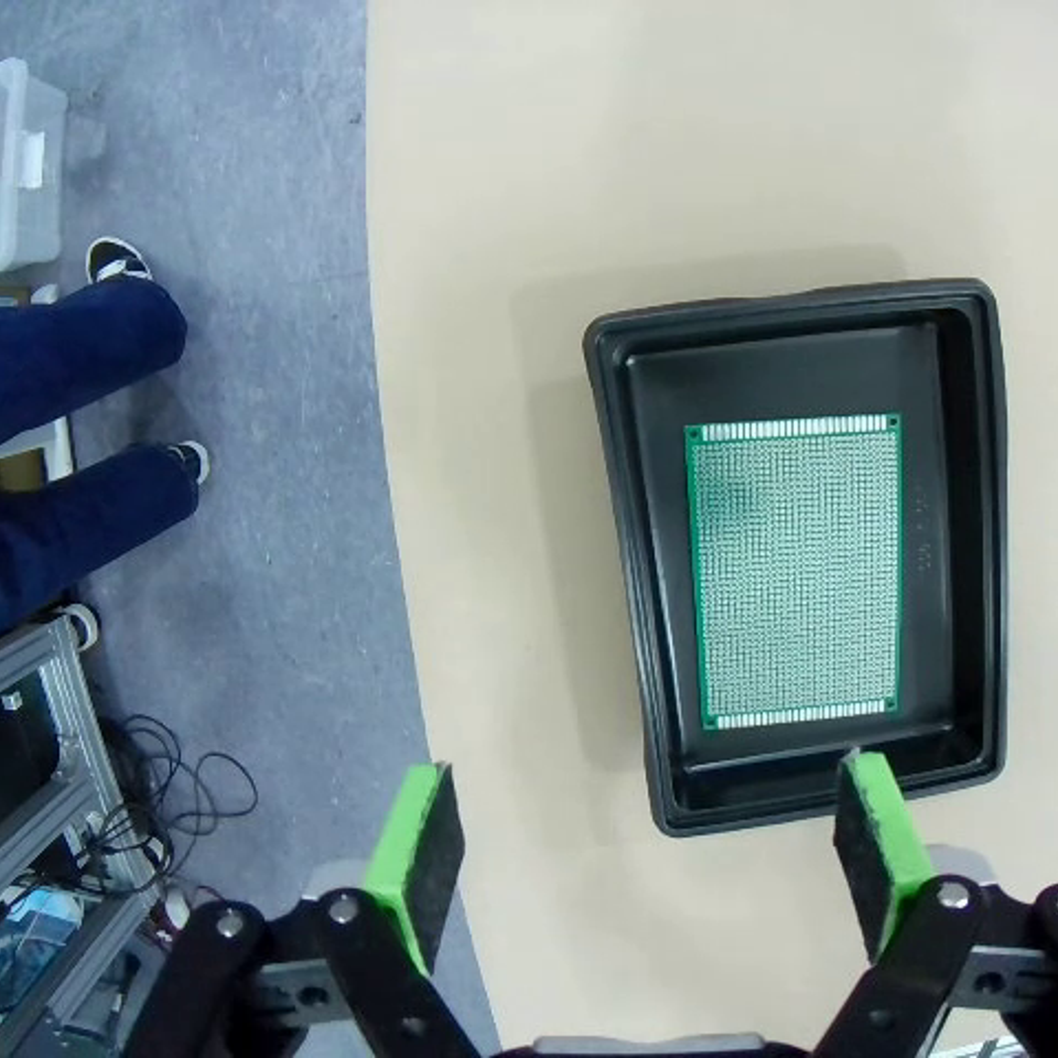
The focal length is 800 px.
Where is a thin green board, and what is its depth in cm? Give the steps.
Pixel: (792, 497)
Edge pixels: (695, 577), (900, 565)
Size in pixels = sqrt((900 - 695)^2 + (577 - 565)^2) = 205 px
Actual size: about 7.8 cm
Distance = focal length * actual size / size in pixels = 800 * 7.8 / 205 = 30.4 cm
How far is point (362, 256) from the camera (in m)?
1.06
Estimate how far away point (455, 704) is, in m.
0.31
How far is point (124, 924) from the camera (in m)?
1.12
